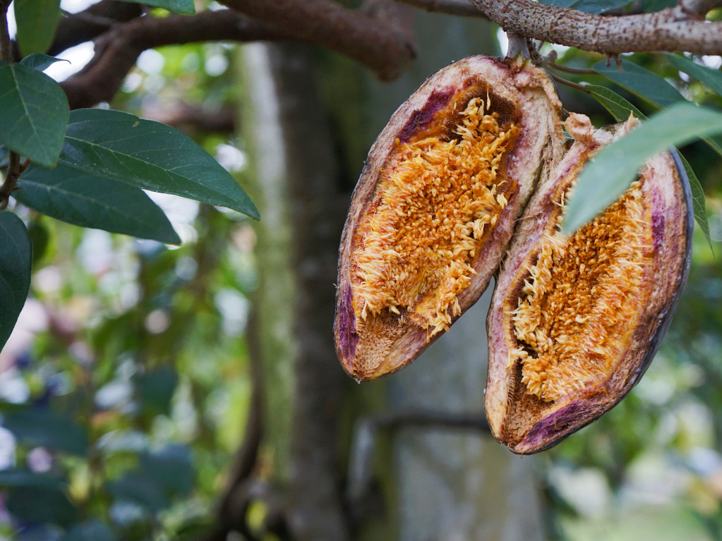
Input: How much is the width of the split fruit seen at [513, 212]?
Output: 2.7 in
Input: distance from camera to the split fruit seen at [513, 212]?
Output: 6.3 in
